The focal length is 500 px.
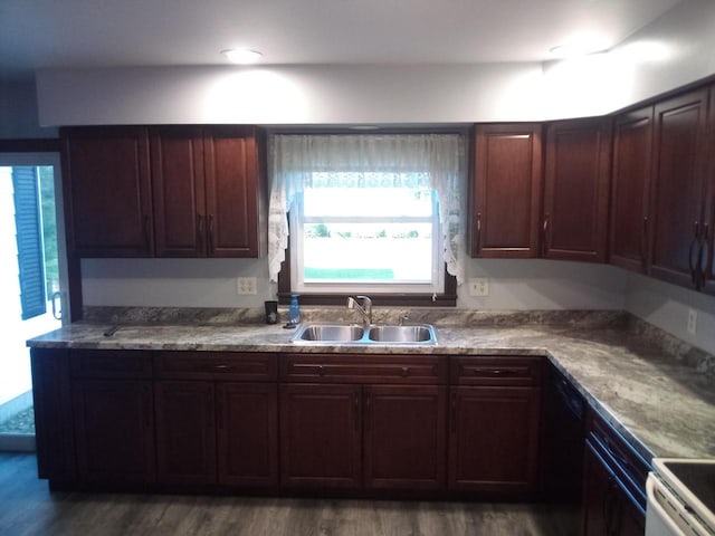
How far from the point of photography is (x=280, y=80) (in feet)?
9.73

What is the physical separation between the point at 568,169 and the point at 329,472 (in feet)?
7.13

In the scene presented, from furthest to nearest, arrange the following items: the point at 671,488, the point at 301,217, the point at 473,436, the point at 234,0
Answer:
1. the point at 301,217
2. the point at 473,436
3. the point at 234,0
4. the point at 671,488

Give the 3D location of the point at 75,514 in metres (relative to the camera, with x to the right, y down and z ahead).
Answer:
(-1.55, 1.35, 2.76)

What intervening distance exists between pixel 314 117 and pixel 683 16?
1.84 metres

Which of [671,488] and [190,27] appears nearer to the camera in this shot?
[671,488]

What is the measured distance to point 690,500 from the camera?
4.21ft

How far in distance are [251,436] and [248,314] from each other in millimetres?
827

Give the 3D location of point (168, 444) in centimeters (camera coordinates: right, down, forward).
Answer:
(-108, 101, 288)

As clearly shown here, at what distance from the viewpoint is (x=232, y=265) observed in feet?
11.0

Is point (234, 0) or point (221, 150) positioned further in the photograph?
point (221, 150)

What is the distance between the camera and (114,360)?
2848 mm

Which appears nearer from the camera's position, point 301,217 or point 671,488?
point 671,488

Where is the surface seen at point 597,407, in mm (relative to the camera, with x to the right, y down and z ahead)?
(940, 546, 1971)

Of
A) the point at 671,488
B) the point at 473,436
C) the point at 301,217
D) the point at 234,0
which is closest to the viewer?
the point at 671,488

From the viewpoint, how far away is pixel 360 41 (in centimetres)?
249

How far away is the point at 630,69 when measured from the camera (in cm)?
243

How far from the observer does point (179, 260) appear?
11.0ft

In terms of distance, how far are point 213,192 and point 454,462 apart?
6.85 ft

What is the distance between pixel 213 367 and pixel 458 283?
1.59 metres

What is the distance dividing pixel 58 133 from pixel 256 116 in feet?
4.27

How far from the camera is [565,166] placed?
9.23 ft

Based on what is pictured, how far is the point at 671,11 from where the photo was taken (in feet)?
6.86
